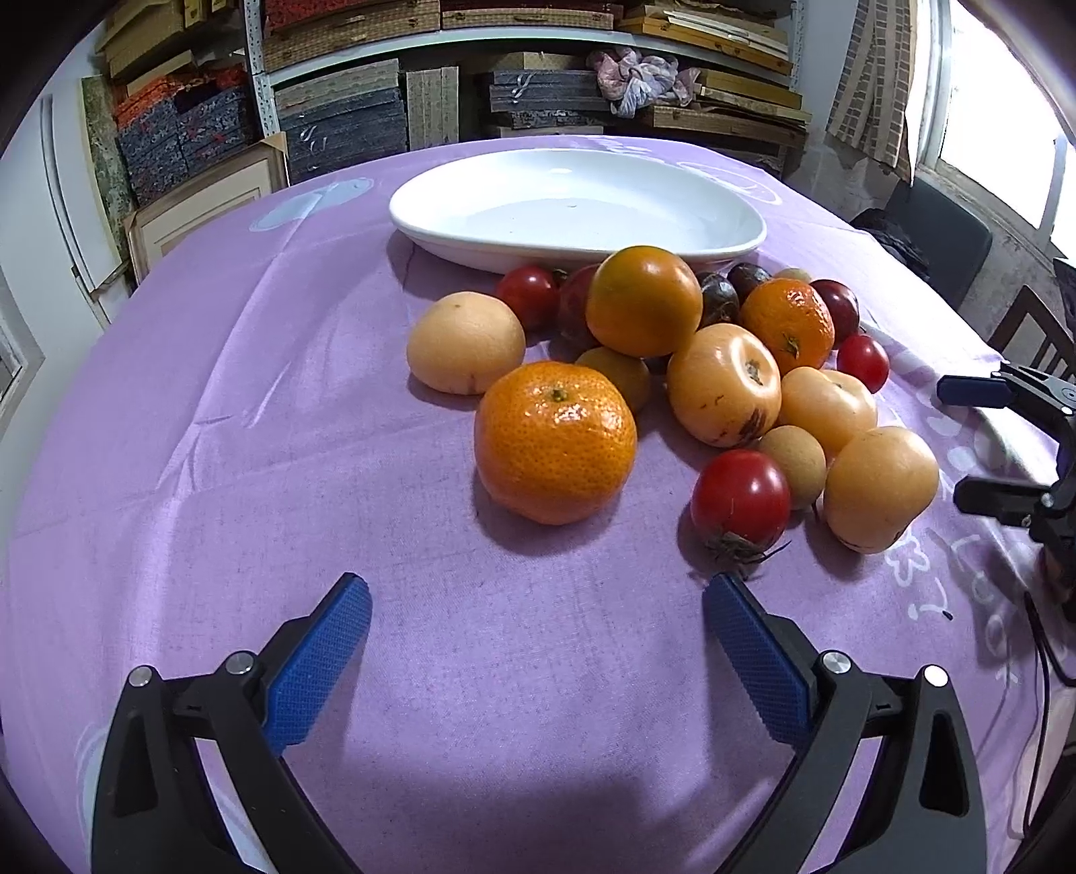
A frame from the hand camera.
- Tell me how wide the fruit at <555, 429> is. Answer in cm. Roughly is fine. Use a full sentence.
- The fruit at <555, 429> is roughly 4 centimeters across.
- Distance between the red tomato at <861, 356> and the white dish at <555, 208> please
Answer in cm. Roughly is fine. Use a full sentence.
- From the red tomato at <861, 356> to the white dish at <555, 208> it is 23 centimeters.
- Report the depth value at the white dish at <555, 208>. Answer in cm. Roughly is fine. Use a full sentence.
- The depth at the white dish at <555, 208> is 27 centimeters.
